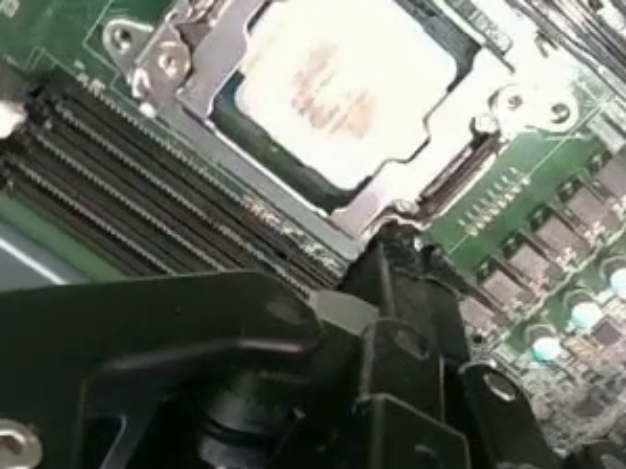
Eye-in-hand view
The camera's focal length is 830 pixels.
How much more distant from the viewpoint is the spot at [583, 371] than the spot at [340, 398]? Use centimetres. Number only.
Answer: 13.1
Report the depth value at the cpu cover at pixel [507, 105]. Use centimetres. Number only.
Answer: 20.5
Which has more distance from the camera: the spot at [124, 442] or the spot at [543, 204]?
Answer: spot at [543, 204]
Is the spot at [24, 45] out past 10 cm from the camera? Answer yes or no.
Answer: Yes
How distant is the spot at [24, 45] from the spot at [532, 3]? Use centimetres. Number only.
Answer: 12.3
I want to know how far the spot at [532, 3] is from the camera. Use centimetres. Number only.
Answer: 19.8
